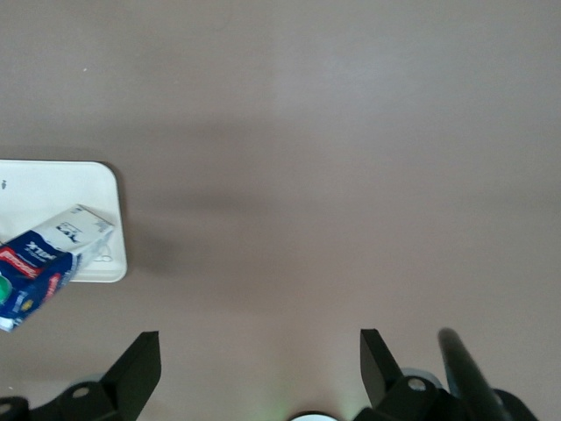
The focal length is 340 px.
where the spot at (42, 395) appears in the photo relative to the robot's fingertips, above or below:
Below
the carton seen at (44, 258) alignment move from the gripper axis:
Left: 30.4 centimetres; down: 3.5 centimetres
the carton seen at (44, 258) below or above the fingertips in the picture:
Above
